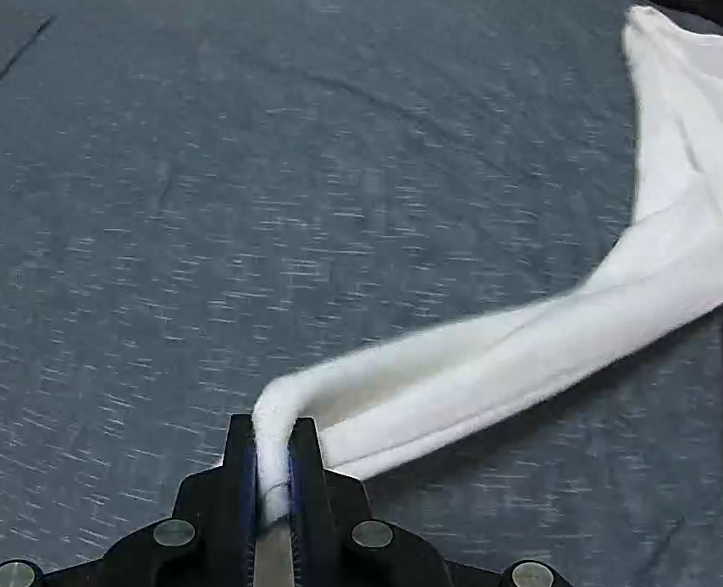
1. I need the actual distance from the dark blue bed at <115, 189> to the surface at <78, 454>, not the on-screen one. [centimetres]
12.3
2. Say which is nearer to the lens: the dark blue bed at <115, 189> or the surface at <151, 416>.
surface at <151, 416>
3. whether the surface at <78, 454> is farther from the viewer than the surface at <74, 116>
no
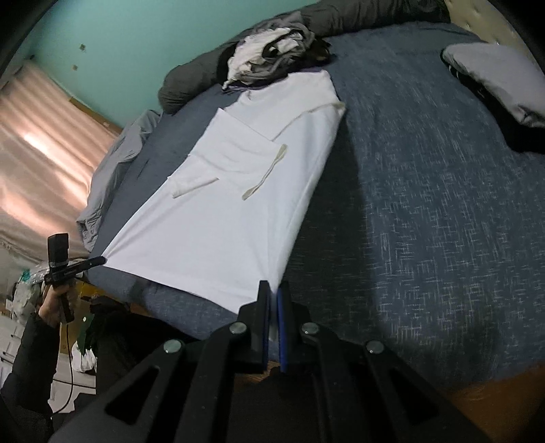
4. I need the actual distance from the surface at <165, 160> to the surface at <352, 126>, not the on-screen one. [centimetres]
74.7
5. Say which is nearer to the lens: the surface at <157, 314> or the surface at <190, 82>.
surface at <157, 314>
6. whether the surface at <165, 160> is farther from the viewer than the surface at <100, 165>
no
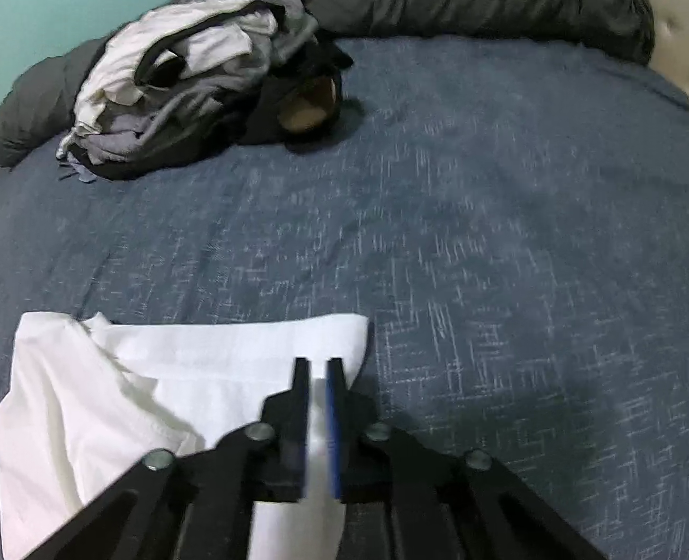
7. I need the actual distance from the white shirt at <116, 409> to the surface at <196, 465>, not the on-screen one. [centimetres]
10.3
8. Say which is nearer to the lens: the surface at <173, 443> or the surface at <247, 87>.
surface at <173, 443>
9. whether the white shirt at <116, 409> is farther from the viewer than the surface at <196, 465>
yes
